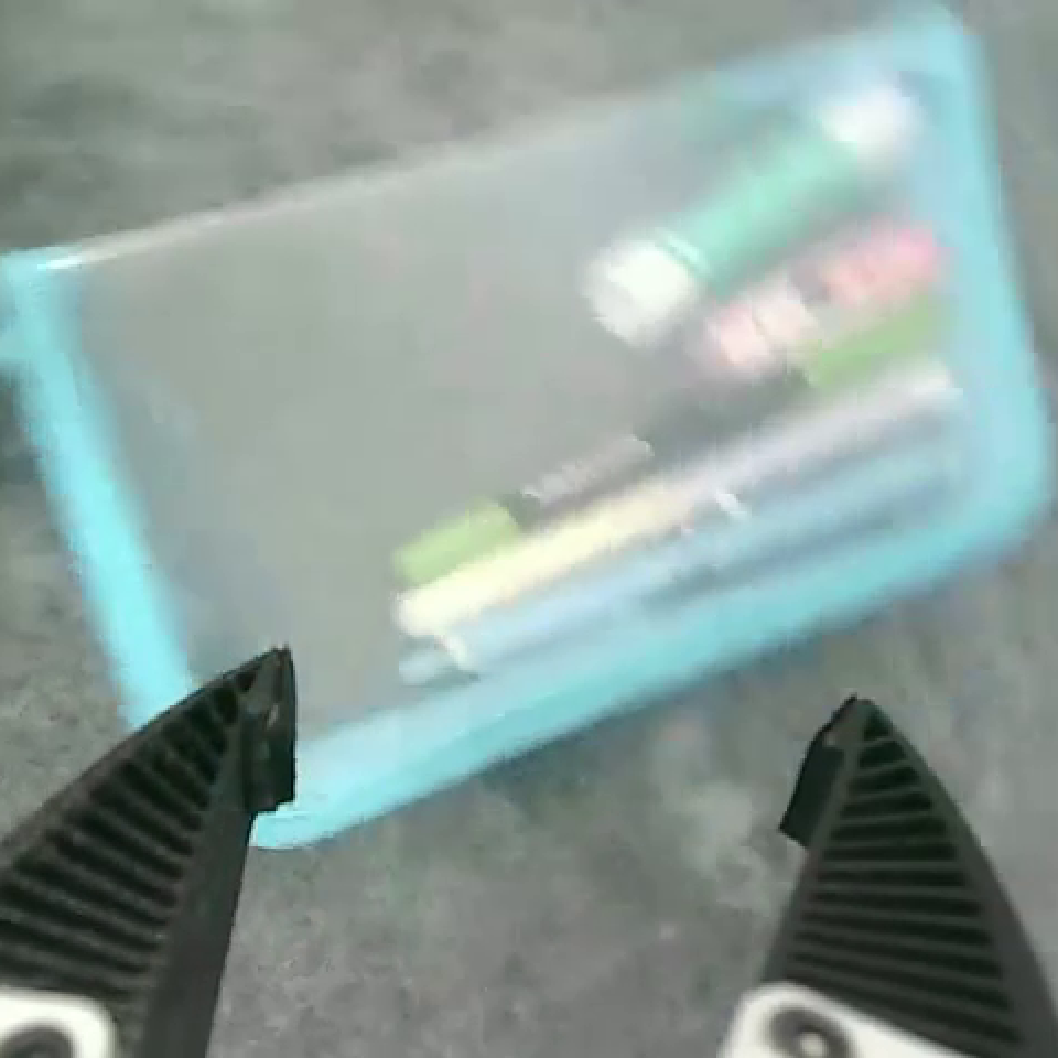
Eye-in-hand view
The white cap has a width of 24 millimetres.
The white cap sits 228 millimetres from the camera.
